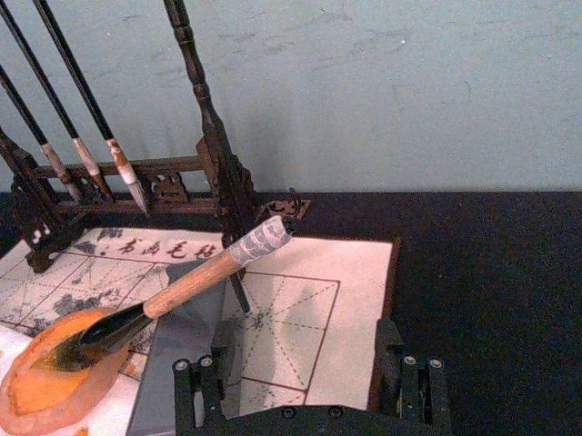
The point at x=566, y=311 or the point at x=35, y=59: which one is farther away from the camera?
1: the point at x=566, y=311
2: the point at x=35, y=59
2: the point at x=35, y=59
Report the point-to-point distance between the point at x=35, y=212 and the point at x=248, y=191.
1: 37.7 cm
2: 25.1 cm
2: 25.1 cm
At what distance from the camera does the point at x=248, y=191 appear?
1: 58.4 cm
2: 35.3 cm
2: 35.3 cm
In this picture, how far from the camera is the point at x=35, y=212?
1: 40.0 cm
2: 27.4 cm
3: 18.8 cm
1: 40.0 cm
Is the separation between the point at x=574, y=233 and the camera under 40 cm?
1: Yes
2: No
1: Yes
Distance from camera: which is greater, the point at x=220, y=192 or the point at x=110, y=203?
1: the point at x=220, y=192
2: the point at x=110, y=203
2: the point at x=110, y=203
